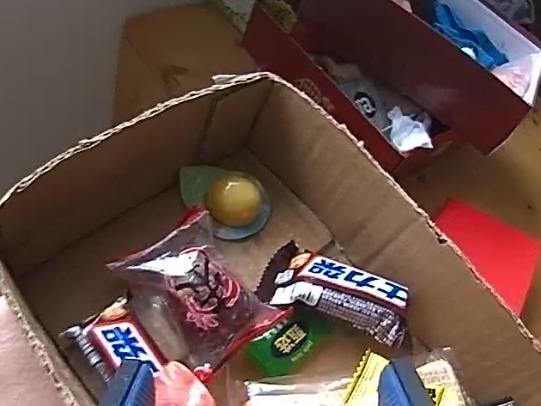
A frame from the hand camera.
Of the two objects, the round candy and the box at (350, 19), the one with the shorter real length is the round candy.
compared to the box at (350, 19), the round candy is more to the left in this shot.
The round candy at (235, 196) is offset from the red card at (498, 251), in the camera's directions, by 30.7 cm to the left, 3.9 cm up and 35.4 cm back.
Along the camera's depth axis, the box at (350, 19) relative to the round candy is farther.
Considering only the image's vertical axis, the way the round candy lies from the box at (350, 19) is down.
